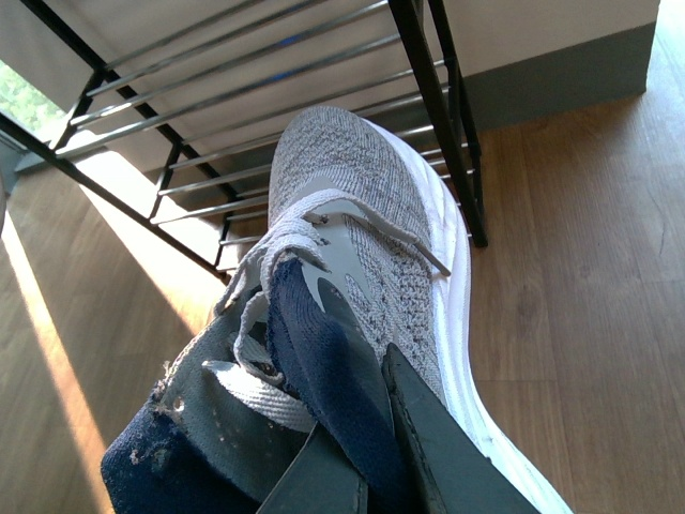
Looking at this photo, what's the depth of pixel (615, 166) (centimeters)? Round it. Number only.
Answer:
60
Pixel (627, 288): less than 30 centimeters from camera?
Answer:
no
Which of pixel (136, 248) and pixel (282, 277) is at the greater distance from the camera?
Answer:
pixel (136, 248)
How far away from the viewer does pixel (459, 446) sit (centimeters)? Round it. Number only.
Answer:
7
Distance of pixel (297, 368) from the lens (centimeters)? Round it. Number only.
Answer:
7
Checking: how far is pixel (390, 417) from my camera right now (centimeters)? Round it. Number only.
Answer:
7
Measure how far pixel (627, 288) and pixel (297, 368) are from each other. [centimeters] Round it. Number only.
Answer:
58
